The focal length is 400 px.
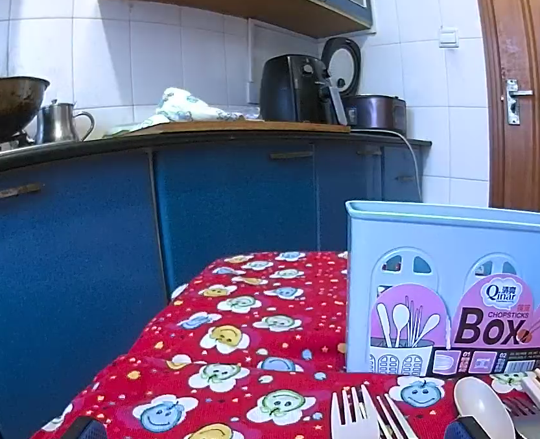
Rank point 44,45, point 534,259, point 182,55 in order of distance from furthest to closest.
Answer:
point 182,55 → point 44,45 → point 534,259

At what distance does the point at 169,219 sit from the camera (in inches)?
27.95

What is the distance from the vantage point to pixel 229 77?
1.44 metres

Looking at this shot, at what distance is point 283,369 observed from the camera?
0.936 feet

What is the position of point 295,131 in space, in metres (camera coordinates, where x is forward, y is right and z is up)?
(0.943, 0.060, 0.211)

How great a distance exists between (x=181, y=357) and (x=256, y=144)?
62.5 cm

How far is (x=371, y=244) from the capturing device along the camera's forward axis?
24.1 cm

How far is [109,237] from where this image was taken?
2.040ft

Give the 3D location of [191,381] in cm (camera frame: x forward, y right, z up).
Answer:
(25.2, -5.4, -10.8)

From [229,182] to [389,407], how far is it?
0.65m

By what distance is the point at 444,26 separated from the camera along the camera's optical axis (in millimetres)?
1422

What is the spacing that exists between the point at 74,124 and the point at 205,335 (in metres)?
0.86

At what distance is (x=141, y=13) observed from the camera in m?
1.15

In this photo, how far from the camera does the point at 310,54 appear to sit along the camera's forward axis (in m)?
1.76

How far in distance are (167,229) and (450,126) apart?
4.164 ft

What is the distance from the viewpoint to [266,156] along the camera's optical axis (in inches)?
34.85

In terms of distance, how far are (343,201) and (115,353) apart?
29.58 inches

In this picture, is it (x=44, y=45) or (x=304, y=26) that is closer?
(x=44, y=45)

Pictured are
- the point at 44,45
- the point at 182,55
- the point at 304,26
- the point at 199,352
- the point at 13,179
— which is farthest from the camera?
the point at 304,26

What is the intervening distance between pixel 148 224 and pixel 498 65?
1390 mm

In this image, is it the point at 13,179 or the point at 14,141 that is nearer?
the point at 13,179

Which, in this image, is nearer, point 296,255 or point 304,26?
point 296,255

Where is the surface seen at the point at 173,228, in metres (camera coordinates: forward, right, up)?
(0.718, -0.175, -0.013)
